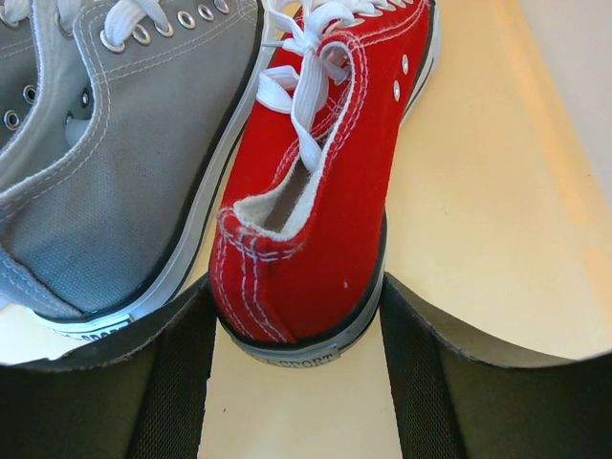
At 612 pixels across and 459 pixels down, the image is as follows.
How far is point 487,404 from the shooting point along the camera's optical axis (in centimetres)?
6.1

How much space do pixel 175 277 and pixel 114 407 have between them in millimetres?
90

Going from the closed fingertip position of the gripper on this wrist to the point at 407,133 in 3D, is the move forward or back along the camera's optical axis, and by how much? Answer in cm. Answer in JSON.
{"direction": "forward", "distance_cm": 5.2}

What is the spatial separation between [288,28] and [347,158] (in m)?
0.078

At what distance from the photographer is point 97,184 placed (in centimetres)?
12.7

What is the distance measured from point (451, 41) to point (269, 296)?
0.743 ft

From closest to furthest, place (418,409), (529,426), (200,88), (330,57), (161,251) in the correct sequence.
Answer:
(529,426)
(418,409)
(330,57)
(161,251)
(200,88)

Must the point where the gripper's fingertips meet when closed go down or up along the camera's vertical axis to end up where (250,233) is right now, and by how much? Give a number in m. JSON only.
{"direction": "up", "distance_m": 0.020}

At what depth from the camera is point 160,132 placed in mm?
152

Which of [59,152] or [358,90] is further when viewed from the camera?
[59,152]

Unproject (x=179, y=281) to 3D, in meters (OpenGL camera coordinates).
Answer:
(-0.051, -0.021, -0.153)

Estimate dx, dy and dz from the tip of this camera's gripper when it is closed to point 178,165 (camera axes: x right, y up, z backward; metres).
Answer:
(-0.051, 0.048, -0.008)

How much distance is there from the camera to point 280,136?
11.6cm

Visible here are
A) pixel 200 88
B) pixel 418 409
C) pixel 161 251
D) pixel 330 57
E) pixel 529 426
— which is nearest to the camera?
pixel 529 426

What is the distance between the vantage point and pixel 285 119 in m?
0.121

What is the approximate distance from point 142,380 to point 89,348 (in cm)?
1.6

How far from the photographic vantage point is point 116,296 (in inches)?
5.10

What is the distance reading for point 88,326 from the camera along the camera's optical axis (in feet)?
0.430

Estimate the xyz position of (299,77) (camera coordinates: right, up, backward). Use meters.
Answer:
(-0.001, 0.050, -0.121)

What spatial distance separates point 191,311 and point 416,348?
2.50 inches

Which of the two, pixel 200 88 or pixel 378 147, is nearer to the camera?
pixel 378 147

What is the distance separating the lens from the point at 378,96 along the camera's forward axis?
0.115m

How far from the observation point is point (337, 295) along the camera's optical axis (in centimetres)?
10.3

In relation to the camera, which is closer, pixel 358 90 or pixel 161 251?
pixel 358 90

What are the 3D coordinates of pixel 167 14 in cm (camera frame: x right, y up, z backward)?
(-6.1, 9.6, -16.5)

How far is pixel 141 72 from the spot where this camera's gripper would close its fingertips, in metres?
0.106

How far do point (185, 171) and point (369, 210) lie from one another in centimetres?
8.8
